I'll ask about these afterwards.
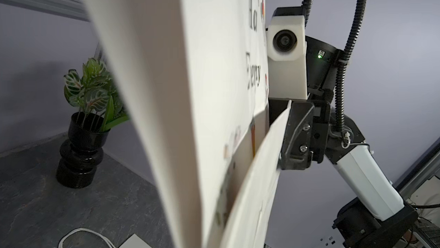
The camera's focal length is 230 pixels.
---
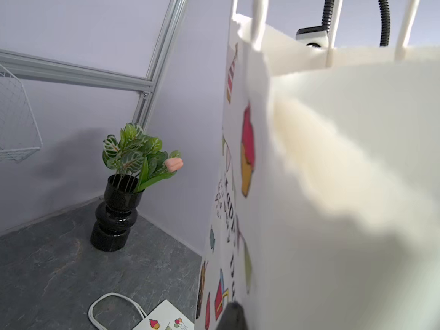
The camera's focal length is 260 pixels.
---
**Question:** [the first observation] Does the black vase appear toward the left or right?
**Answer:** left

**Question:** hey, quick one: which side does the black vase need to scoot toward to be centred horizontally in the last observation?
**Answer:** right

